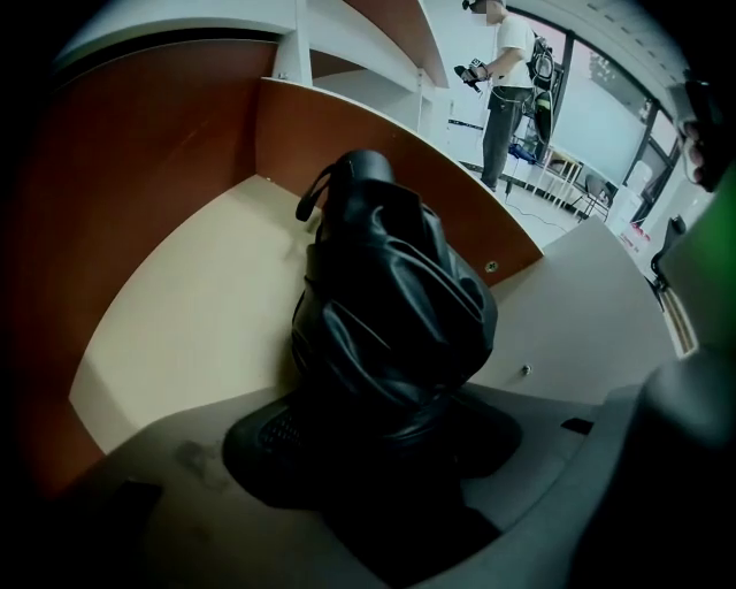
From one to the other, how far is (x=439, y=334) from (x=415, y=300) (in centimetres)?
1.8

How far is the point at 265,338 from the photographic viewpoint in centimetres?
10.2

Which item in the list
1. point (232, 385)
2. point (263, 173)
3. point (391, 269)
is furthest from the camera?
point (263, 173)

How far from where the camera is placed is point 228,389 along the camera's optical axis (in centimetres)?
8.8

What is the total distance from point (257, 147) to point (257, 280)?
5.08 inches

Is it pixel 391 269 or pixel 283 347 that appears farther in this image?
pixel 283 347

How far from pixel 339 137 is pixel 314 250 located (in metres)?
0.094

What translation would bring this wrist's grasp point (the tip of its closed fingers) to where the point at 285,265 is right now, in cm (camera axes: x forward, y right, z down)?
(1.3, -7.3, -7.5)

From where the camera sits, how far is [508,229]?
0.360 ft

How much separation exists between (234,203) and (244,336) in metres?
0.121

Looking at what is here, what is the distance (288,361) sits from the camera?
102 millimetres

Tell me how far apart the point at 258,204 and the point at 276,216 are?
25mm

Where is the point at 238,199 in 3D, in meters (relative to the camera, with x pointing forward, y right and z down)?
(0.126, -0.123, -0.087)

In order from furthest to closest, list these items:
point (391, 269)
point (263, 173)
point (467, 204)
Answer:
point (263, 173), point (467, 204), point (391, 269)

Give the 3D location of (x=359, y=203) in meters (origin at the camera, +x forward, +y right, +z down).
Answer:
(0.081, -0.006, -0.045)

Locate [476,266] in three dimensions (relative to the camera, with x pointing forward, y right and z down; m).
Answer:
(0.141, 0.094, -0.024)

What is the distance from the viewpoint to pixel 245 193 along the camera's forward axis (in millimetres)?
130

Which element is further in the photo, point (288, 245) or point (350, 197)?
point (288, 245)

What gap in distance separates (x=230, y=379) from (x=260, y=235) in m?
0.109

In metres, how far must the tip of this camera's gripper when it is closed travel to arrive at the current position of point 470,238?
0.123

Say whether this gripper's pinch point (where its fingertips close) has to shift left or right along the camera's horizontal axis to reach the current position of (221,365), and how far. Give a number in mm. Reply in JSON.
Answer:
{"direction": "left", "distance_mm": 104}

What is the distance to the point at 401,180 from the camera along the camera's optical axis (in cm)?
11.3

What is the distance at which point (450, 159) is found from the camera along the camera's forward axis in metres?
0.093

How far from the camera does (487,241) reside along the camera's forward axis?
0.123m

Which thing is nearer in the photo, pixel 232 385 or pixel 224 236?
pixel 232 385

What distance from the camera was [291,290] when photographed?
0.388 ft

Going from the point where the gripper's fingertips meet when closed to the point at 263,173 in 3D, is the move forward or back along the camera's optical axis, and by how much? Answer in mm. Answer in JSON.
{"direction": "forward", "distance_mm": 27}
